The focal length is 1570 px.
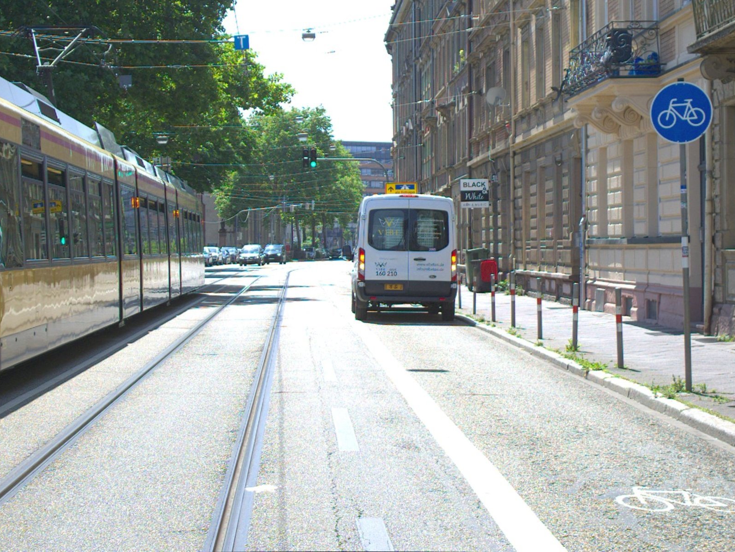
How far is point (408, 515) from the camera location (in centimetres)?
891

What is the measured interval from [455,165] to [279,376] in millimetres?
49355

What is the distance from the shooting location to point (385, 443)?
12.2 m

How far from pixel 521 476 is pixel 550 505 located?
120 centimetres

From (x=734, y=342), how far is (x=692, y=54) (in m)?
5.56

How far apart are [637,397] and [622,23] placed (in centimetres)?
1670

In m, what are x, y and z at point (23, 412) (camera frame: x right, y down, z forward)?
(-3.13, 1.23, 14.23)

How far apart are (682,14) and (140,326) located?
440 inches

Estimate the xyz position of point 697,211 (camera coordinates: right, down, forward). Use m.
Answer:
(5.33, -1.03, 25.54)

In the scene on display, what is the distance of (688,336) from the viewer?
24054mm

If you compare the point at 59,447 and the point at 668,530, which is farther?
the point at 59,447

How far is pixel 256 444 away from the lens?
484 inches

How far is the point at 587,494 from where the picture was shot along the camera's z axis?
982 cm

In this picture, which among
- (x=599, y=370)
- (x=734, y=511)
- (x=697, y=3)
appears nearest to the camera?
(x=734, y=511)

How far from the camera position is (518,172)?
157 ft

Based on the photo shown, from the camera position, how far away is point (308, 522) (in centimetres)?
874

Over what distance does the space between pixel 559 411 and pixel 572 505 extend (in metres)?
5.39

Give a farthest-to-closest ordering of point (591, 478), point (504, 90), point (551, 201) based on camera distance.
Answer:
point (504, 90) > point (551, 201) > point (591, 478)

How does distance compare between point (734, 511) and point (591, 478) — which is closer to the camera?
point (734, 511)

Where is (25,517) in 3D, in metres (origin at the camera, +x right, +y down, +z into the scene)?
(-1.96, 1.37, 8.97)

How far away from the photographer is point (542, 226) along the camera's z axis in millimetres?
43420

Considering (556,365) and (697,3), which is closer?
(556,365)

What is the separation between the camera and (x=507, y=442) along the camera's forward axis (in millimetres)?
12304
